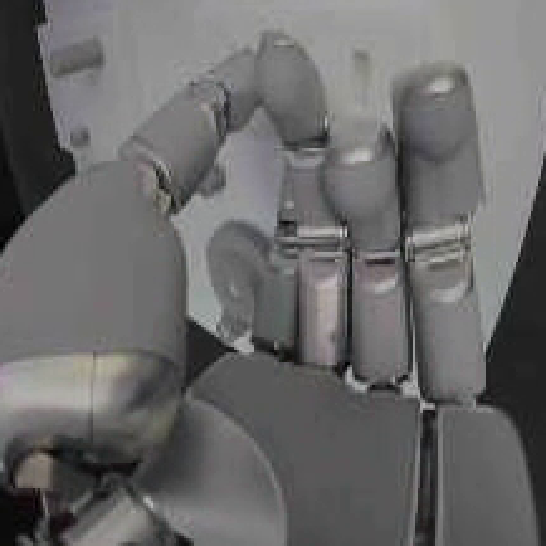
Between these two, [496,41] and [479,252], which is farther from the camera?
[479,252]

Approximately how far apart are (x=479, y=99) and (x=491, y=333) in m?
0.095

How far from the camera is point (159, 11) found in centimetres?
16.7

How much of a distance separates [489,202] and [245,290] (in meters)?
0.137

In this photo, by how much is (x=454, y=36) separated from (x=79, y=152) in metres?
0.298

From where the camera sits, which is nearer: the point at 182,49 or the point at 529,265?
the point at 529,265

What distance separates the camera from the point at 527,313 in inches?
5.63

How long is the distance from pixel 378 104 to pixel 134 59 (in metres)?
0.158

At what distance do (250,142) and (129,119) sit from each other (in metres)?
0.093

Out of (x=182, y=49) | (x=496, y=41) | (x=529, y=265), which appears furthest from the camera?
(x=182, y=49)

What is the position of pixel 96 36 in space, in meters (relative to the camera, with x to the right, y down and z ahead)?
(-0.120, -0.124, 0.188)

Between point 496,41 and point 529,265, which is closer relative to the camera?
point 496,41

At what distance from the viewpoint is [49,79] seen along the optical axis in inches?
10.14

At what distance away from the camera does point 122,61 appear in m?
0.187

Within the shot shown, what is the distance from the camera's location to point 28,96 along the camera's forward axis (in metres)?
0.342

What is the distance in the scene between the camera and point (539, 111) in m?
0.101

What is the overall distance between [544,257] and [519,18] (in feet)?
0.267

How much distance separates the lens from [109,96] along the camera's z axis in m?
0.210

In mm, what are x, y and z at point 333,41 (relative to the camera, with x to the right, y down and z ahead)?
(26, -73, 123)

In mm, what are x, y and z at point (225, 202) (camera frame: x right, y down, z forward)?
(-30, -35, 211)

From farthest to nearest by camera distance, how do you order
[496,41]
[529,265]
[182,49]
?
[182,49] → [529,265] → [496,41]

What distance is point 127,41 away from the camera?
182 millimetres

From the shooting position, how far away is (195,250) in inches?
9.94
